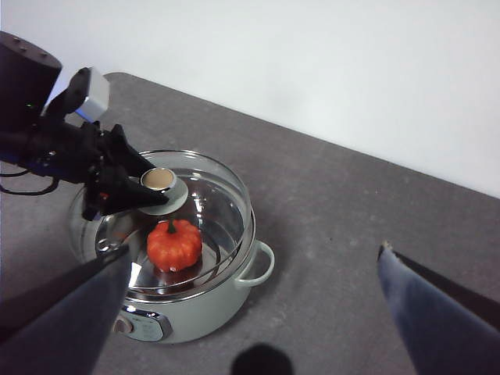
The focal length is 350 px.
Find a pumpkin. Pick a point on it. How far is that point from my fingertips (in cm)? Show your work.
Where the fingertips would meet: pixel (255, 254), depth ≈ 13.4 cm
Pumpkin: pixel (176, 244), depth ≈ 51.6 cm
Ahead = object depth - fingertip depth = 51.6 - 13.4 = 38.2 cm
Right of the fingertips ≈ -11.7 cm
Down from the fingertips ≈ 5.9 cm
Straight-line distance = √(ahead² + right² + down²) = √(38.2² + (-11.7)² + 5.9²) = 40.4 cm
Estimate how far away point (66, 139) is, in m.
0.374
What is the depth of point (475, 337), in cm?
8.3
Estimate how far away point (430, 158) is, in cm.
78.7
